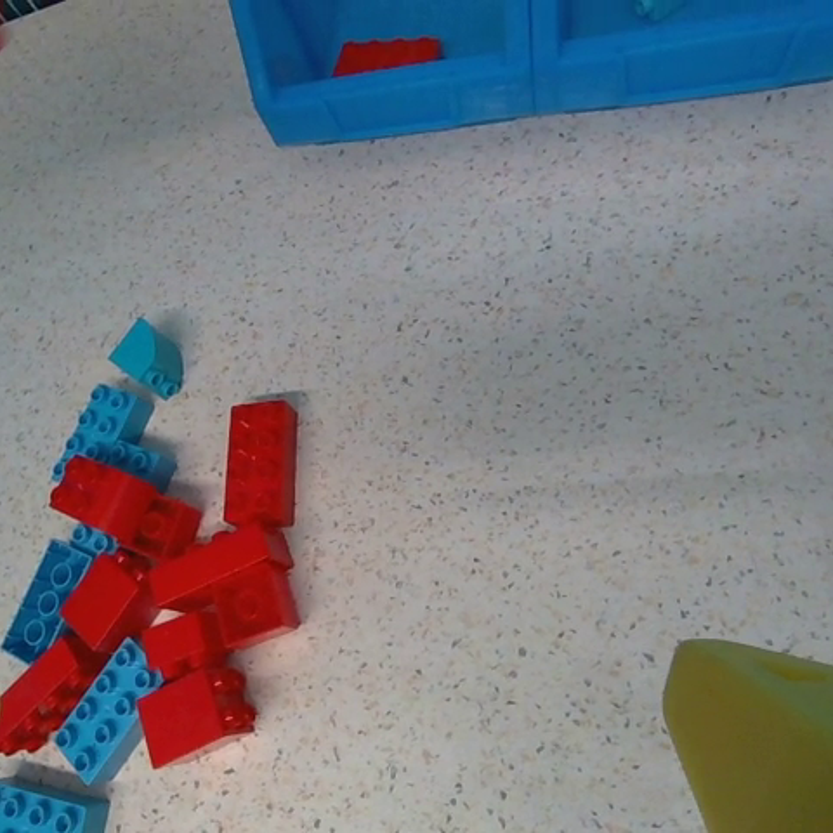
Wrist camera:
After a 30 centimeters push forward along its pointing axis, is the end effector still shy of the blue brick near (98, 738)? (Y/N)
N.

What's the image-vertical offset of the blue bin near (518, 56) from the gripper's line in the wrist camera, in cm? Reply in plain English.
The TCP, moving up or down in the tool frame to center on the blue bin near (518, 56), needs to go 8.8 centimeters up.

the move, not forward, that aims the claw at the blue brick near (98, 738), in cm? Reply in plain English.
In the plane perpendicular to the gripper's axis, the tool must move to align with the blue brick near (98, 738) by 10.8 centimeters to the left and 20.8 centimeters down.

For the blue bin near (518, 56), what's the left/right correction for the gripper, in cm? Reply in plain English.
The left/right gap between the gripper fingers and the blue bin near (518, 56) measures 9.5 centimeters to the right.

Depth reading at the blue bin near (518, 56), in cm? Reply in plain English.
From the viewpoint of this photo, the blue bin near (518, 56) is 33.0 centimeters away.

